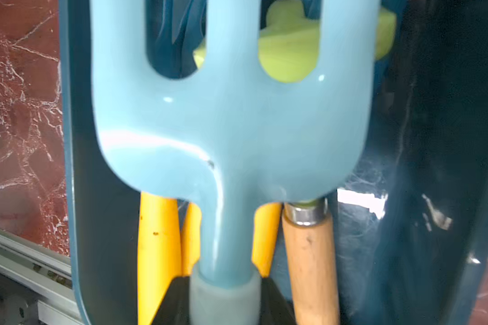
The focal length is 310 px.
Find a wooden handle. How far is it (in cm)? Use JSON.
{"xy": [308, 242], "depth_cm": 14.1}
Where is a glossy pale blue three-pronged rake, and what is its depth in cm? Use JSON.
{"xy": [223, 157], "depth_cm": 6.8}
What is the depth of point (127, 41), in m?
0.069
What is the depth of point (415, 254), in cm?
12.9
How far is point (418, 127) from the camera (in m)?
0.138
